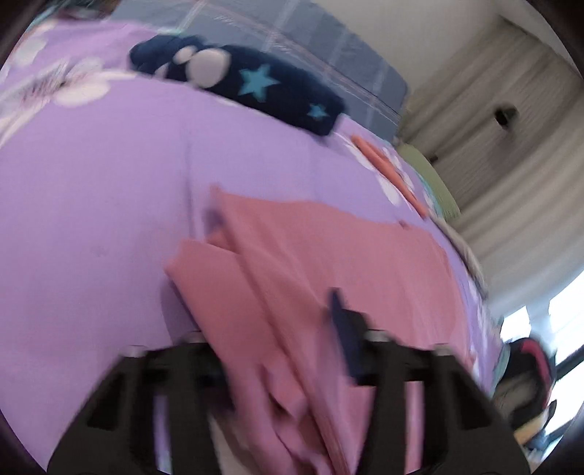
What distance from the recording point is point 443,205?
97.0 cm

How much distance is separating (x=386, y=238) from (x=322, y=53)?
3.054 feet

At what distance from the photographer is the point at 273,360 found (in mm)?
88

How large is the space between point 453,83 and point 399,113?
25.78 inches

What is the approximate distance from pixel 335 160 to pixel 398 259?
0.157m

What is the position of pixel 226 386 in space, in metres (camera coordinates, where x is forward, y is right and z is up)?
(0.072, -0.025, -0.059)

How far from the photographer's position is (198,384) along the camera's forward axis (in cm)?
5.7

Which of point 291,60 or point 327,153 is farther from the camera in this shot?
point 291,60

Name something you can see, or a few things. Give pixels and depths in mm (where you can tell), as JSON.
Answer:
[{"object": "bunched pink cloth", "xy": [292, 263], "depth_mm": 136}, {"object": "orange strip", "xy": [387, 172]}, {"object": "navy star-print garment", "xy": [248, 80], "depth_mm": 255}]

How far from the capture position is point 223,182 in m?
0.159

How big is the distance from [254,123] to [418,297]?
0.911ft

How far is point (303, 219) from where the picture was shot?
171mm

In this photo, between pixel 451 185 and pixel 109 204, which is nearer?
pixel 109 204

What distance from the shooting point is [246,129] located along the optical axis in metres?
0.219

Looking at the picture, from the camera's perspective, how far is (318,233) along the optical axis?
0.171m

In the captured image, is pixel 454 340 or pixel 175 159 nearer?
pixel 175 159

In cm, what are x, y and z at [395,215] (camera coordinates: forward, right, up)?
(32.8, 16.8, 3.4)

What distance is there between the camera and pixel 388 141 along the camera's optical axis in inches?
43.68
